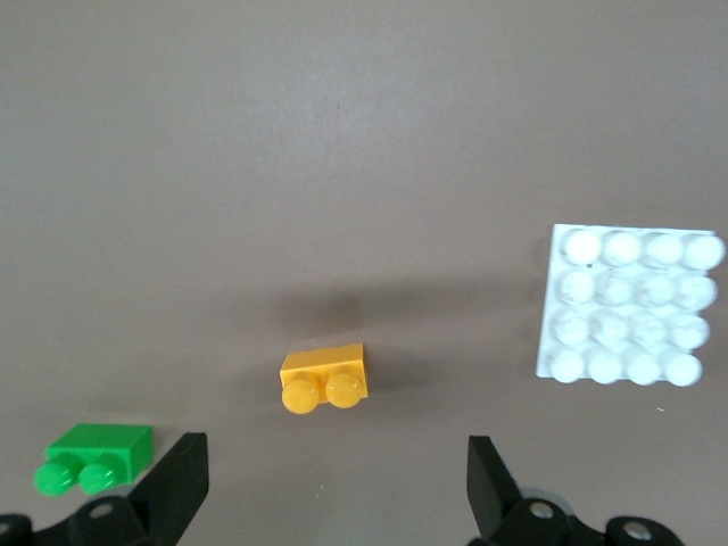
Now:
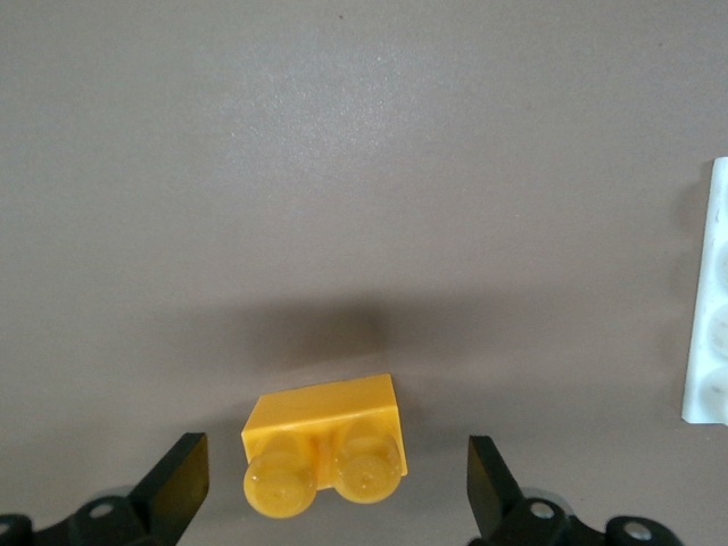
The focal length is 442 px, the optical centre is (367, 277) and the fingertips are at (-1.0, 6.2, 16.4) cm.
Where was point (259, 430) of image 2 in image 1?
[289, 370]
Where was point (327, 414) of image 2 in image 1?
[325, 363]
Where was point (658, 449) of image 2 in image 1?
[520, 392]
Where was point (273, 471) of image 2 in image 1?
[297, 389]
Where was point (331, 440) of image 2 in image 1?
[327, 377]
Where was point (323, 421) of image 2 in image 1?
[323, 366]
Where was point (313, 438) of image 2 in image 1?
[317, 376]
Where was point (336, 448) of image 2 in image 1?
[330, 381]
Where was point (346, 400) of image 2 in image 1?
[336, 356]
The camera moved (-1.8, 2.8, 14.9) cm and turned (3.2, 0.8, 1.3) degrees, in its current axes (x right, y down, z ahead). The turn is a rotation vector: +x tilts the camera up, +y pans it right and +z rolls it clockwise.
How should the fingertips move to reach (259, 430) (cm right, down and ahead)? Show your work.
Match in image 1: (289, 370)
Lens distortion: small
With the camera's turn undone = (289, 370) rotated by (-3.2, -0.8, -1.3) degrees = (284, 398)
Shift in y = 398 - 430 = -32 px
Pixels from centre = 398 - 277 = 121 px
Depth = (focal length * move down - pixels from centre * move ahead) / shift = (442 * 2.8 - 121 * 14.9) / (-32) = (1237.6 - 1802.9) / (-32) = -565.3 / (-32) = 17.7 cm
Right of the camera = (x - centre x) * depth / focal length = (259 - 367) * 17.7 / 442 = -4.3 cm
Down from the camera = (y - centre y) * depth / focal length = (430 - 277) * 17.7 / 442 = 6.1 cm
Offset = (right, down, depth) - fingertips = (-4.3, 6.1, 17.7) - (-1.0, 6.2, 16.4) = (-3.3, -0.1, 1.3) cm
Between the fingers? maybe
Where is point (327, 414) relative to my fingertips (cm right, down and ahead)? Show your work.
Match in image 1: (325, 363)
Lens distortion: small
With the camera's turn undone = (325, 363) rotated by (-3.2, -0.8, -1.3) degrees = (320, 390)
Shift in y = 390 - 414 = -24 px
Pixels from centre = 390 - 277 = 113 px
Depth = (focal length * move down - pixels from centre * move ahead) / shift = (442 * 2.8 - 113 * 14.9) / (-24) = (1237.6 - 1683.7) / (-24) = -446.1 / (-24) = 18.6 cm
Right of the camera = (x - centre x) * depth / focal length = (327 - 367) * 18.6 / 442 = -1.7 cm
Down from the camera = (y - centre y) * depth / focal length = (414 - 277) * 18.6 / 442 = 5.8 cm
Offset = (right, down, depth) - fingertips = (-1.7, 5.8, 18.6) - (-1.0, 6.2, 16.4) = (-0.7, -0.4, 2.2) cm
Between the fingers? no
